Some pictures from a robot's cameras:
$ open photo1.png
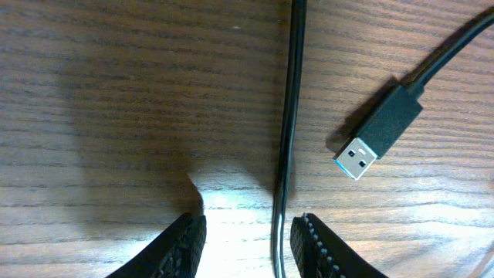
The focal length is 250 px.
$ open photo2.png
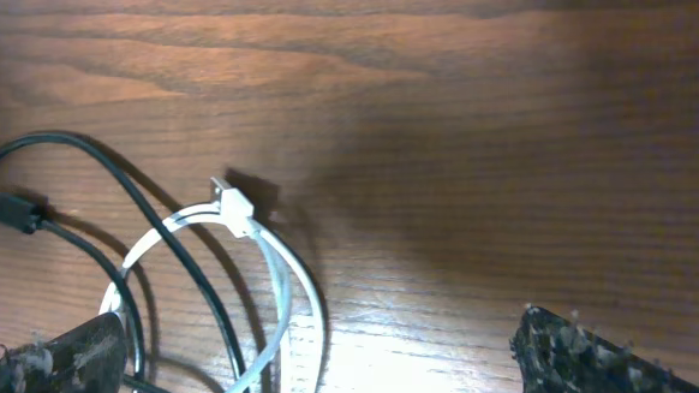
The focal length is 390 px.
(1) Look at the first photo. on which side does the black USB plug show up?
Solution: Right
